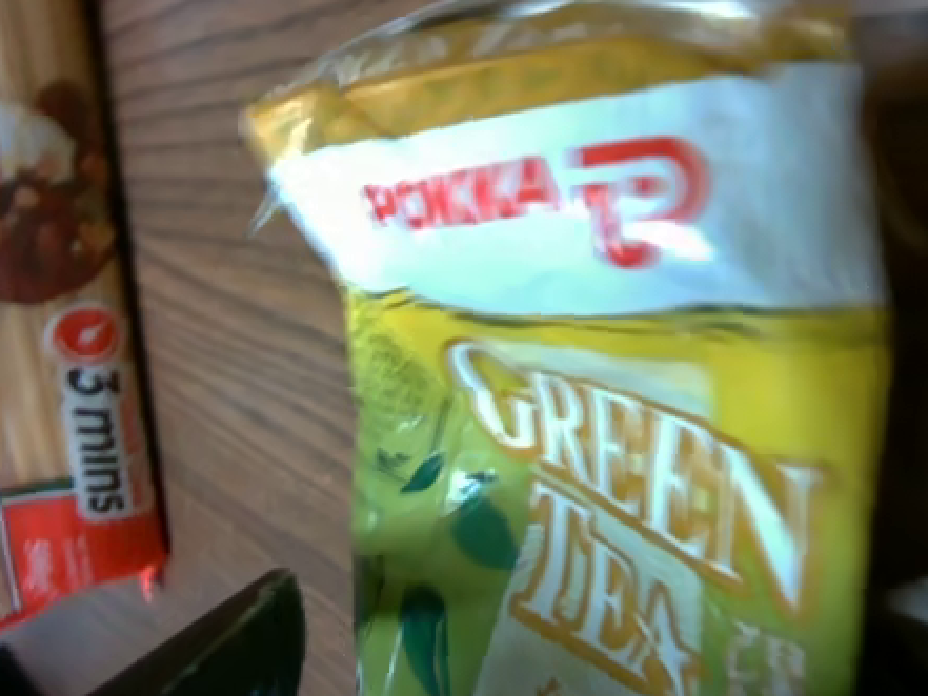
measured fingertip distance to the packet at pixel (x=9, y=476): 18.5 cm
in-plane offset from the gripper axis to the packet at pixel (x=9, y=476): 15.4 cm left, then 4.2 cm down
